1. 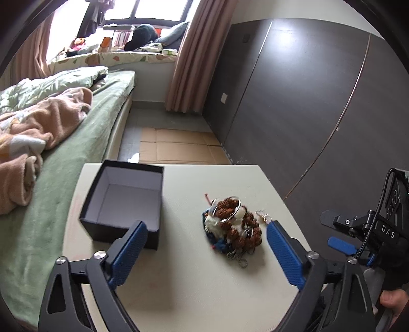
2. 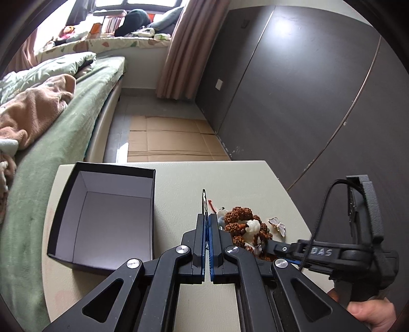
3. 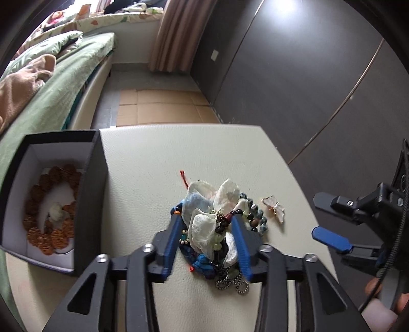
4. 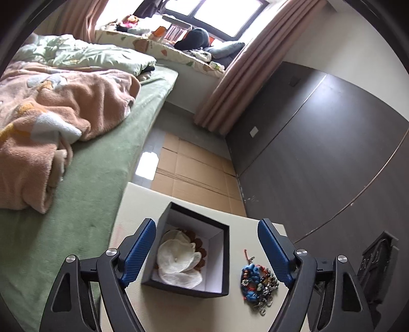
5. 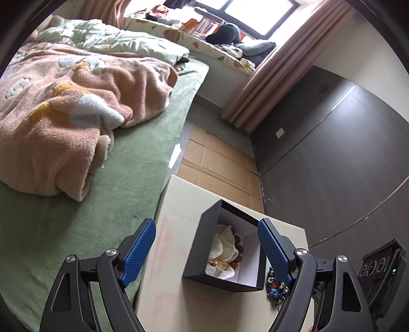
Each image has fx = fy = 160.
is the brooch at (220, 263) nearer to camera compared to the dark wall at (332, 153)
Yes.
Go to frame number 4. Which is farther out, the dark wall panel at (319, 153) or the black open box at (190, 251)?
The dark wall panel.
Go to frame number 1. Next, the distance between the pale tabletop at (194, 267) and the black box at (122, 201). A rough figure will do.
15 centimeters.
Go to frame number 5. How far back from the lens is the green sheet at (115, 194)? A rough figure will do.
20 centimeters.
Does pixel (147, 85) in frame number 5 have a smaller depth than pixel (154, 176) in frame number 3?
No.
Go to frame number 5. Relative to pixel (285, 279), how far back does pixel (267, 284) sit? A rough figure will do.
17 centimeters.
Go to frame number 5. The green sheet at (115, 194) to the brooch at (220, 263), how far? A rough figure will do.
18 centimeters.
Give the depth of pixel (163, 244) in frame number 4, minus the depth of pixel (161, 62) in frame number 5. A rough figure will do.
-24 centimeters.
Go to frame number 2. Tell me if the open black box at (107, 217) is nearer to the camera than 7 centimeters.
No.
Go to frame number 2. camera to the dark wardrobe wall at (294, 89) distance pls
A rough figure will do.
57 centimeters.
